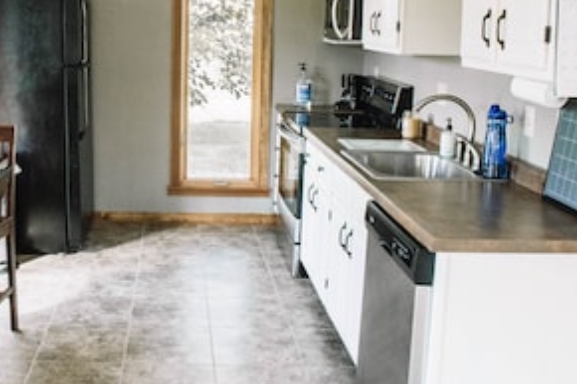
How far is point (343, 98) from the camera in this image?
5.01m

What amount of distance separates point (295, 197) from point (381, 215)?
1744mm

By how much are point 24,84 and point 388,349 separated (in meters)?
2.84

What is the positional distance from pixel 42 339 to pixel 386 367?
67.3 inches

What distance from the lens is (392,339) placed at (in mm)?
2448

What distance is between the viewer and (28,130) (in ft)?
13.8

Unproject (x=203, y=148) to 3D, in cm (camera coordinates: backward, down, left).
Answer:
(-524, -34, 65)

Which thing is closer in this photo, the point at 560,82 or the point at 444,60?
the point at 560,82

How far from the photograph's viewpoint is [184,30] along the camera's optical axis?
493 centimetres

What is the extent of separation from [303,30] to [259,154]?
980mm

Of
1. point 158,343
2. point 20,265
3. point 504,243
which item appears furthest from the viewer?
point 20,265

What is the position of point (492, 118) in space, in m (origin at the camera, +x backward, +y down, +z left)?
(-3.01, -0.32, -0.82)

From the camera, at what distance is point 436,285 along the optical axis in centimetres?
222

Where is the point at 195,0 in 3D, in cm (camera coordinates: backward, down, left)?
(-494, -142, 68)

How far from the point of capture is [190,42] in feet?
16.4

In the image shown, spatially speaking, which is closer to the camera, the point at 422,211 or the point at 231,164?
the point at 422,211

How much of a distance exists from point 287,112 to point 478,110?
153 cm

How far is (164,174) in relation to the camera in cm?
516

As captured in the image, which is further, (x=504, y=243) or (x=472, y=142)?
(x=472, y=142)

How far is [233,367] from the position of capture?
3214 mm

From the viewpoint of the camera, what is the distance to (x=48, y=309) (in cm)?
362

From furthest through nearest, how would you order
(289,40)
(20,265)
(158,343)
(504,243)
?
(289,40)
(20,265)
(158,343)
(504,243)

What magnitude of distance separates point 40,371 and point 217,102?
8.71ft
